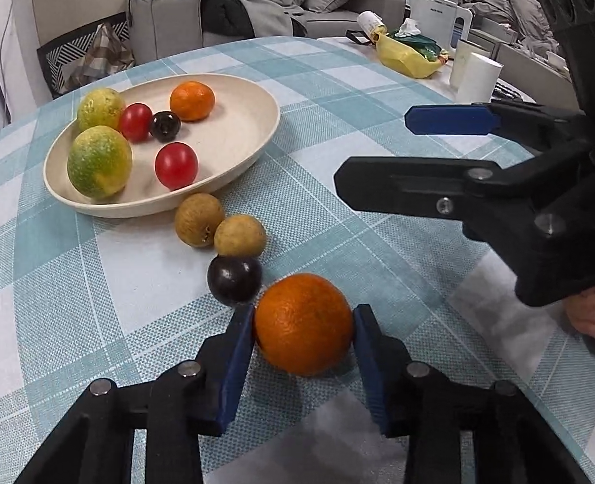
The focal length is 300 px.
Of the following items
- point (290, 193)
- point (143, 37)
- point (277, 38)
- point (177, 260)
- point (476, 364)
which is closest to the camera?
point (476, 364)

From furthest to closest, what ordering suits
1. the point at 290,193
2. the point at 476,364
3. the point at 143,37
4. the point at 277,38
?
the point at 143,37, the point at 277,38, the point at 290,193, the point at 476,364

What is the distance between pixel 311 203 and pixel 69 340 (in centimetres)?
19.2

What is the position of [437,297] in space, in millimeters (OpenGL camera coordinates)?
(89, -36, -177)

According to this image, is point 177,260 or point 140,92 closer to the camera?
point 177,260

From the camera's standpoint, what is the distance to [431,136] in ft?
0.996

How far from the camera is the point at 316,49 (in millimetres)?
491

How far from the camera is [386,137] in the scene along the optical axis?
29.2cm

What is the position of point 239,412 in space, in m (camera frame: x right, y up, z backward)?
(-0.029, -0.084, -0.130)

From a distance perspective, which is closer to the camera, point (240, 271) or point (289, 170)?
point (240, 271)

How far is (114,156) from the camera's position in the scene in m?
0.182

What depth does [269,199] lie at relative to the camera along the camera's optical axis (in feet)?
0.730

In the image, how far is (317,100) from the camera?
33.2cm

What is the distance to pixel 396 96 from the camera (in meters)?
0.372

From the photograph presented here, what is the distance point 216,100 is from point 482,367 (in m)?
0.341

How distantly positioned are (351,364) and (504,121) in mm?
161

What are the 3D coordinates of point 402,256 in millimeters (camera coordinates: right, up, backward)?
(71, -10, -196)

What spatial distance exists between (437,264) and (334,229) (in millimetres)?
76

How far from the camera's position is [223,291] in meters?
0.152

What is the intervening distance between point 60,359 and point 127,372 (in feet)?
0.163

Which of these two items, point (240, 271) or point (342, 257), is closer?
point (240, 271)

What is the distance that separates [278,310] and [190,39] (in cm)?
129.5

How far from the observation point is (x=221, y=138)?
0.848 ft
